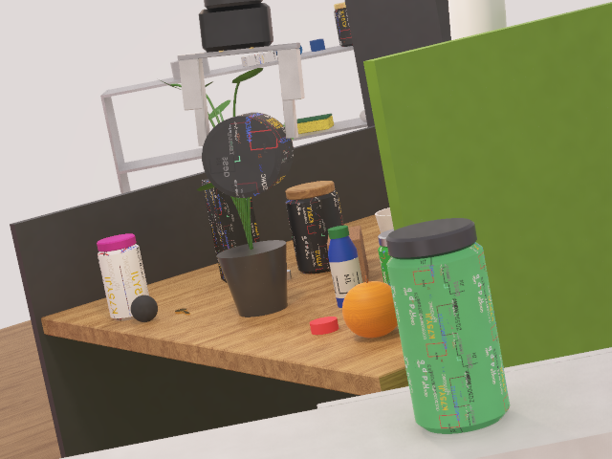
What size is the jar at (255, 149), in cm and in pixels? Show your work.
Physical span ~ 9.8 cm
Opposite edges: (206, 174), (285, 135)
Apparent span = sqrt((285 - 206)**2 + (174 - 135)**2) = 88 px
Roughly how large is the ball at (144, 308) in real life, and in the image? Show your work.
Physical span ~ 4.0 cm
Opposite edges: (144, 295), (144, 321)
Apparent span = 321 - 295 = 26 px
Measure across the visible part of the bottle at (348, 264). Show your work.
Physical span ~ 4.1 cm
Opposite edges: (331, 268), (358, 263)
Apparent span = sqrt((358 - 331)**2 + (268 - 263)**2) = 27 px
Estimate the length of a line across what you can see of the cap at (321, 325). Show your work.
Physical span ~ 3.7 cm
Opposite edges: (311, 327), (337, 323)
Apparent span = sqrt((337 - 311)**2 + (327 - 323)**2) = 26 px
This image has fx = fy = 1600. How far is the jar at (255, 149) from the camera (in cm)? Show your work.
Distance from the camera = focal length * physical span / apparent span = 1600 * 9.8 / 88 = 178.2 cm
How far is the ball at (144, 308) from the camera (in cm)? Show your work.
Distance from the camera = focal length * physical span / apparent span = 1600 * 4.0 / 26 = 246.2 cm
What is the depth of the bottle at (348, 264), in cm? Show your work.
Distance from the camera = focal length * physical span / apparent span = 1600 * 4.1 / 27 = 243.0 cm
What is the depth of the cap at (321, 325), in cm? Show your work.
Distance from the camera = focal length * physical span / apparent span = 1600 * 3.7 / 26 = 227.7 cm
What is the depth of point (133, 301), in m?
2.501
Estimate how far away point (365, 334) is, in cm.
211.1
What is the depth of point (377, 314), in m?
2.094
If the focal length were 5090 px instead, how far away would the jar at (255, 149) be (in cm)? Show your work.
Distance from the camera = focal length * physical span / apparent span = 5090 * 9.8 / 88 = 566.8 cm
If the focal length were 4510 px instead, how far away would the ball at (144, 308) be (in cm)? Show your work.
Distance from the camera = focal length * physical span / apparent span = 4510 * 4.0 / 26 = 693.8 cm
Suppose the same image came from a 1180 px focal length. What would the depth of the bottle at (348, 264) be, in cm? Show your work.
Distance from the camera = focal length * physical span / apparent span = 1180 * 4.1 / 27 = 179.2 cm
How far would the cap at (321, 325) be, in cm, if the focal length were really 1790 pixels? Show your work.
Distance from the camera = focal length * physical span / apparent span = 1790 * 3.7 / 26 = 254.7 cm
